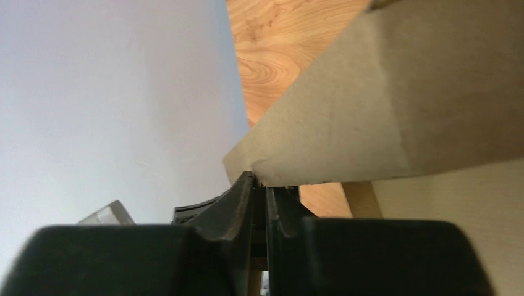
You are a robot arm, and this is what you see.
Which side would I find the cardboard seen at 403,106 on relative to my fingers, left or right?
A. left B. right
B
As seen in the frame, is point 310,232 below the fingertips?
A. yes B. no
A
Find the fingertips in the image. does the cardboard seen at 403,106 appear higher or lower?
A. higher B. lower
A
